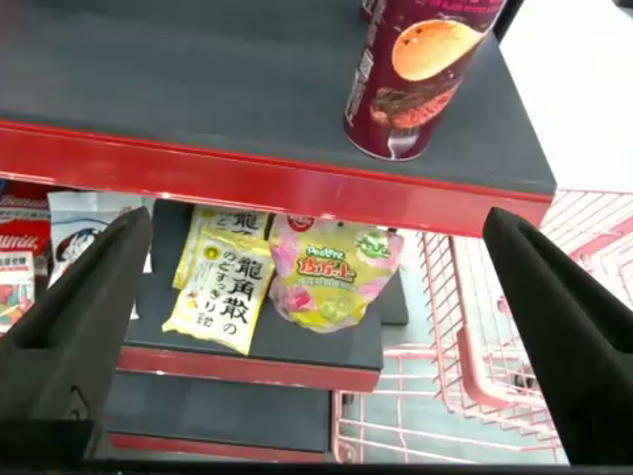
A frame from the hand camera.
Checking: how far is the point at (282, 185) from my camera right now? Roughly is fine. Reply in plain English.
The point at (282, 185) has a depth from the camera of 31 cm.

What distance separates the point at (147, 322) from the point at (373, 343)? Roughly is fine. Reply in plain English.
The point at (147, 322) and the point at (373, 343) sit about 35 cm from each other.

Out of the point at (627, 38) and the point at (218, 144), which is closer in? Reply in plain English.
Weighing the point at (627, 38) against the point at (218, 144) for camera distance, the nearer is the point at (218, 144).

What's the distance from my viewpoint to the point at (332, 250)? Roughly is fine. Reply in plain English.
Relative to the camera, the point at (332, 250) sits at a depth of 58 cm.

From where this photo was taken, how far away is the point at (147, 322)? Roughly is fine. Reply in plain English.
The point at (147, 322) has a depth from the camera of 63 cm.

